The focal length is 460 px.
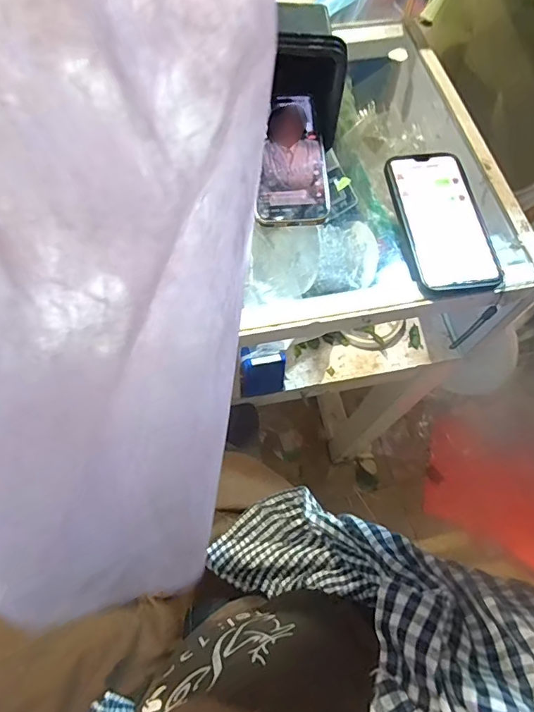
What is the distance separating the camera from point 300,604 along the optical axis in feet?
1.05

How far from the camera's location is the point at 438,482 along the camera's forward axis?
111.7 centimetres

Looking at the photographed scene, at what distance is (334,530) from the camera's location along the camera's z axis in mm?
290

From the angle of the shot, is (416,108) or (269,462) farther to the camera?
(269,462)

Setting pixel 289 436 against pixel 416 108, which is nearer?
pixel 416 108

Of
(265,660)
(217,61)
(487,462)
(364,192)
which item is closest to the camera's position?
(217,61)

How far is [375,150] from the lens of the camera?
1.885ft

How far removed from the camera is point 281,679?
0.777 feet

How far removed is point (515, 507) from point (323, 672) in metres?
0.98

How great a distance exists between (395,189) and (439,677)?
0.41 meters

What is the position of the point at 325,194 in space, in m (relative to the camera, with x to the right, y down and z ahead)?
(0.056, -0.156, 0.448)

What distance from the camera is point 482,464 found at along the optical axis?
108.4cm

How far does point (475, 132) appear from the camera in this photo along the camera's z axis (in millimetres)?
500

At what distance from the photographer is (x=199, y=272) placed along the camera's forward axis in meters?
0.11

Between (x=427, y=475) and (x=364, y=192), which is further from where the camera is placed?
(x=427, y=475)

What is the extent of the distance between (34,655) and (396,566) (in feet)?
1.47

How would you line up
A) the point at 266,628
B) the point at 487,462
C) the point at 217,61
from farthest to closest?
the point at 487,462, the point at 266,628, the point at 217,61

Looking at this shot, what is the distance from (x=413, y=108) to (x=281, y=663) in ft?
2.04

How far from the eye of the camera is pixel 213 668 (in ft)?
0.89

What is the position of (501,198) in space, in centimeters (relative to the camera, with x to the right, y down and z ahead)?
(23.4, -15.7, 46.7)

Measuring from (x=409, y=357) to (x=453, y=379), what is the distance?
0.428ft

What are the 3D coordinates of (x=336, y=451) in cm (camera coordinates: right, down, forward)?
(16.4, 22.8, 110.0)

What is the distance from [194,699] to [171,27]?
0.29 m
